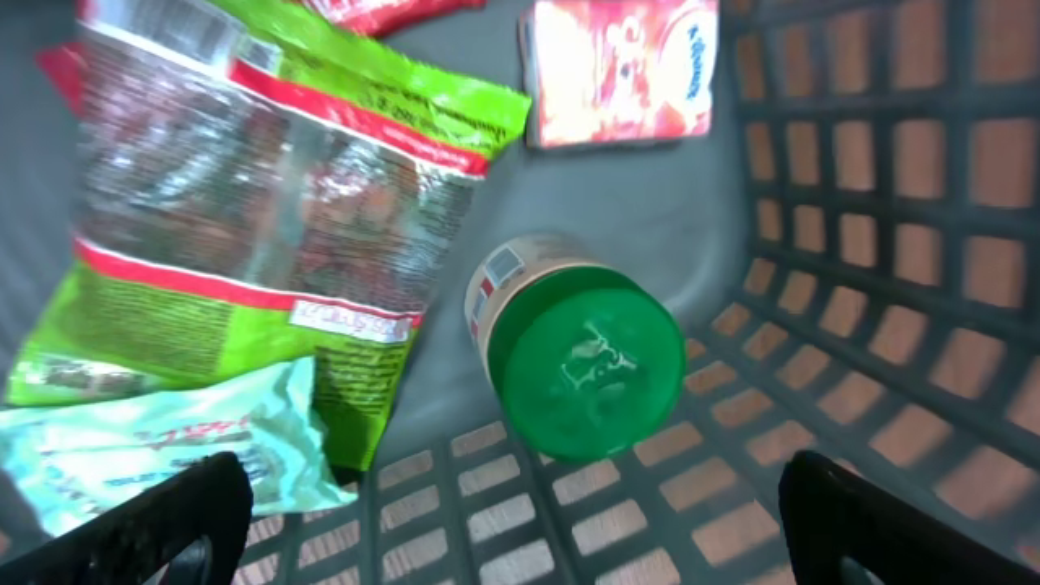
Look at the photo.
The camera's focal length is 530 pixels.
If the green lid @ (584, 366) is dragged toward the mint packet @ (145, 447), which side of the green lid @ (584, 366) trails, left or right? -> right
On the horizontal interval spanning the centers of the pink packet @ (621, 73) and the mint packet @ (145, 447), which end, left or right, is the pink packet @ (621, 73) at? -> right
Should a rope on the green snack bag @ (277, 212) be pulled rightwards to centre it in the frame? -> yes
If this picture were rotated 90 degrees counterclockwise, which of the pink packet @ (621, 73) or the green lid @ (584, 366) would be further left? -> the pink packet
